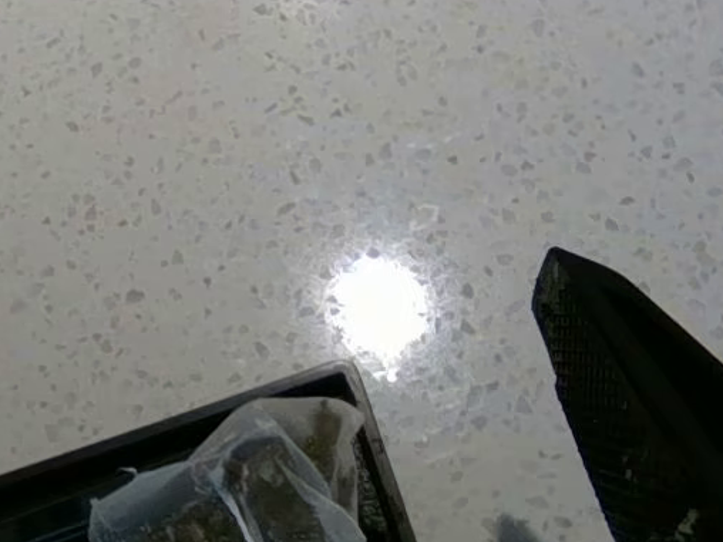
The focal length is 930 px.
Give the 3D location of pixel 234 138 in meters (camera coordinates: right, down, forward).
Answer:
(-0.039, -0.039, 0.276)

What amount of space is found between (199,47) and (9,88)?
6.3cm

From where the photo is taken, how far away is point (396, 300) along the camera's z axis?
0.26 m

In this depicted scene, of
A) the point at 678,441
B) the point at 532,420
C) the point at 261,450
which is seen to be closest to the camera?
the point at 678,441

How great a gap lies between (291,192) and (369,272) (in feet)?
0.11

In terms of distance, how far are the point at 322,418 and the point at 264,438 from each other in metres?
0.01

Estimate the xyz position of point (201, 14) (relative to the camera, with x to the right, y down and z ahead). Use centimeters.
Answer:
(-5.0, -7.9, 28.4)

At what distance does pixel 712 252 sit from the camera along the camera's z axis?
262mm

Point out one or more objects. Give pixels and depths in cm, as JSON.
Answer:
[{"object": "tea bag", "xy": [244, 538], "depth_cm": 13.9}, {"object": "black compartment box", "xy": [400, 538], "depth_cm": 23.2}]

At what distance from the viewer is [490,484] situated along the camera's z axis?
0.25m

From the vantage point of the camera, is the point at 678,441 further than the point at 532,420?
No

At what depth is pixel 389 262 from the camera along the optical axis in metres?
0.27

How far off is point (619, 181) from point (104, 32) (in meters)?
0.16

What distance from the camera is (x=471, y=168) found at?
0.887 feet

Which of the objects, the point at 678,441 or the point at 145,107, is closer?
the point at 678,441

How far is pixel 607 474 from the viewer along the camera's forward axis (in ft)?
0.36

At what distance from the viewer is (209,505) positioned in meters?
0.15

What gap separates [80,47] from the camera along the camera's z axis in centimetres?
28.4
